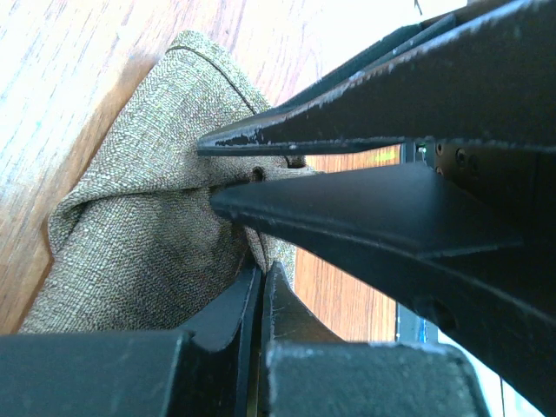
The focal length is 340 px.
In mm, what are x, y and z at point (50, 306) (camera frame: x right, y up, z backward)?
(-63, -26, -90)

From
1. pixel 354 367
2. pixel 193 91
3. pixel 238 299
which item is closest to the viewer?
pixel 354 367

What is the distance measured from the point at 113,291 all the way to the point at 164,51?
97 mm

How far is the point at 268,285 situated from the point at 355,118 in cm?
6.3

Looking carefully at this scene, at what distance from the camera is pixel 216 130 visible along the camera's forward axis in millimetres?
108

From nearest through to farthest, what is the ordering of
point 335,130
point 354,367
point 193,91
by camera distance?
point 354,367, point 335,130, point 193,91

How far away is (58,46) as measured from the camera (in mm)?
106

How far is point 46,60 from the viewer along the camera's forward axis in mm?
103

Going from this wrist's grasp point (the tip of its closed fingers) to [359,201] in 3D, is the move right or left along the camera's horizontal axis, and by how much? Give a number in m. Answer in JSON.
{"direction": "right", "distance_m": 0.030}

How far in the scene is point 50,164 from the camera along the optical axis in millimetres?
100

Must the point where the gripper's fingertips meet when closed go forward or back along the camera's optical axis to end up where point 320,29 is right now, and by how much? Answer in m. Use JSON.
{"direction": "forward", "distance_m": 0.108}

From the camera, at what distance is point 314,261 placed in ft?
0.68

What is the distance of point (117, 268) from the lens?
0.333ft

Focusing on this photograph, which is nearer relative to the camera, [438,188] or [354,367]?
[354,367]

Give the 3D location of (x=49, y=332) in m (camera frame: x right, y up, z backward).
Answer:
(-0.062, -0.032, -0.088)

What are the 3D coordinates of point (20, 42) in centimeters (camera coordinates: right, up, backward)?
(-7.7, 4.9, -9.8)

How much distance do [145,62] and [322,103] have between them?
9.2 centimetres

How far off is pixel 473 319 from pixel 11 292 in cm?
11.2

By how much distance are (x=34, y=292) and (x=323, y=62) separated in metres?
0.23

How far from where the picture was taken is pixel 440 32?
0.09m

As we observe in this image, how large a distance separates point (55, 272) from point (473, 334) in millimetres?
105

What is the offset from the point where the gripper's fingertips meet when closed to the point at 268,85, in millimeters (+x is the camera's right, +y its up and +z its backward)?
(-1, 96, -45)

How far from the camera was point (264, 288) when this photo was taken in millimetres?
111

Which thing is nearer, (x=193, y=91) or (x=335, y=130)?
(x=335, y=130)

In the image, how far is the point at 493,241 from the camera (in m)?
0.07

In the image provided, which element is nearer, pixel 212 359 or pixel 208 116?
pixel 212 359

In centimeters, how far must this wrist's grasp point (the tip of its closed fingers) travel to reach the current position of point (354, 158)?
15.7
